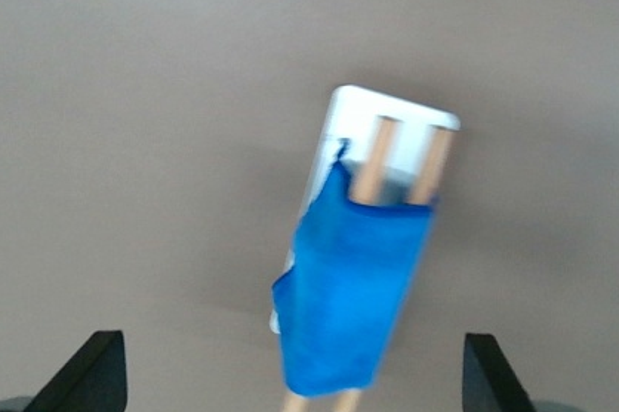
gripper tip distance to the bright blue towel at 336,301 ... 0.24m
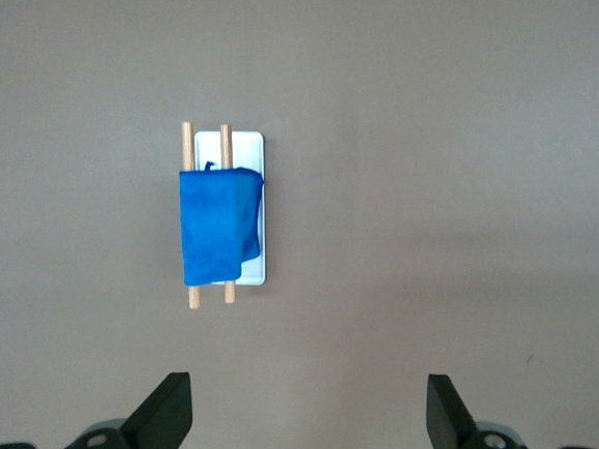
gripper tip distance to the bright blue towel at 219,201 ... 0.40m
